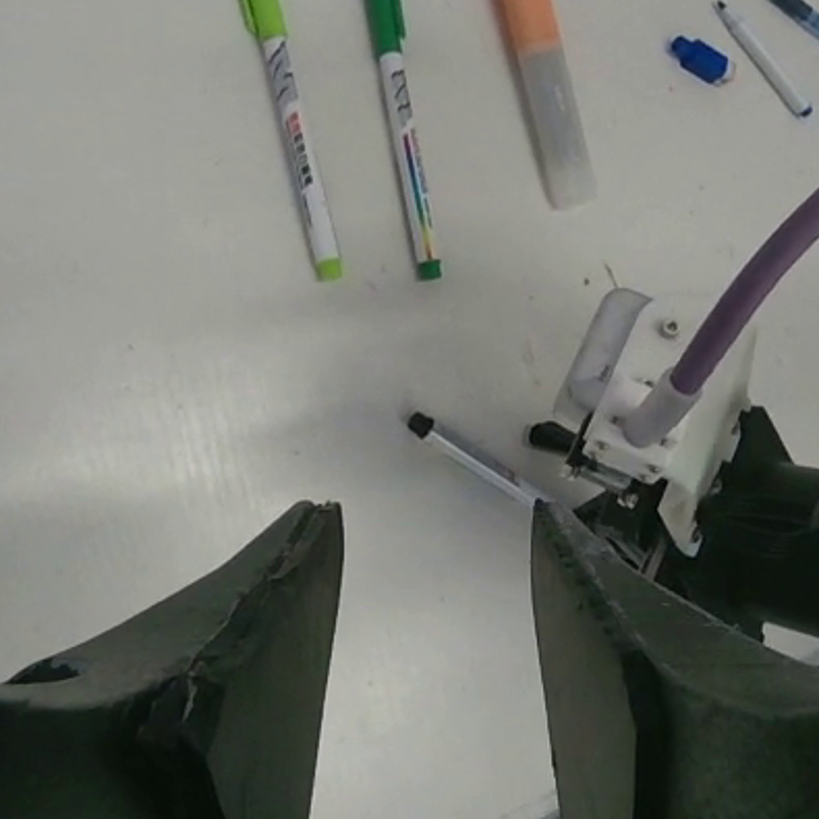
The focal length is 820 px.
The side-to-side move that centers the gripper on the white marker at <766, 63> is 19 cm right.
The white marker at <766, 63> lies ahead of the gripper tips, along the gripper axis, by 38 cm.
